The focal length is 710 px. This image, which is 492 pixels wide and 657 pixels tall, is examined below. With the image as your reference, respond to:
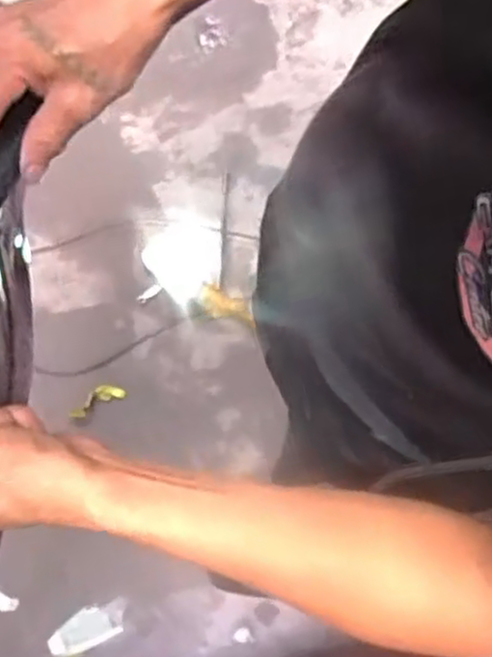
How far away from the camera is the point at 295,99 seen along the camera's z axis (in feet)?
5.29

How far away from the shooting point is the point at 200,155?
156.5 centimetres

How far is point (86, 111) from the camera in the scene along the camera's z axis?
1.457ft

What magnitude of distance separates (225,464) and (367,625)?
1003 mm

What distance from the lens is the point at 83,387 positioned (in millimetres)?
1430

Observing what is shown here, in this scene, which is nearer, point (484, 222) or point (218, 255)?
point (484, 222)

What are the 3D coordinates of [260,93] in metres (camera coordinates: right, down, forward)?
(0.034, -0.507, 1.615)

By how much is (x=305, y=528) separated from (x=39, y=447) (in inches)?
6.07

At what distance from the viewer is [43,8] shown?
424mm

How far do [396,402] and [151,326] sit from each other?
1.08m

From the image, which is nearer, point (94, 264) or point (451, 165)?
point (451, 165)

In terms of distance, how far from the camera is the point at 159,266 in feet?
4.99

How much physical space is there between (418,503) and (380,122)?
207mm

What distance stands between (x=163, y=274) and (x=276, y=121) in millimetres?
414

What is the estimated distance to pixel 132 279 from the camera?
151.5 centimetres

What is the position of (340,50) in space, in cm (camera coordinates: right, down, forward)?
(21.0, -61.0, 165.0)

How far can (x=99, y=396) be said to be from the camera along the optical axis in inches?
56.49

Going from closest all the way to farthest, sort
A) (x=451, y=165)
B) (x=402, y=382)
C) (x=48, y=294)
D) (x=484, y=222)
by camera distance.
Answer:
(x=484, y=222)
(x=451, y=165)
(x=402, y=382)
(x=48, y=294)

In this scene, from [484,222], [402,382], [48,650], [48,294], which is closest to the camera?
[484,222]

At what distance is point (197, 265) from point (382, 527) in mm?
1165

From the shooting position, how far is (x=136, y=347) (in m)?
1.45

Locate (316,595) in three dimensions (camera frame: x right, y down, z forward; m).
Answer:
(0.040, 0.150, 0.388)

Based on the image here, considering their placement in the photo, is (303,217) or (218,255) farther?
(218,255)
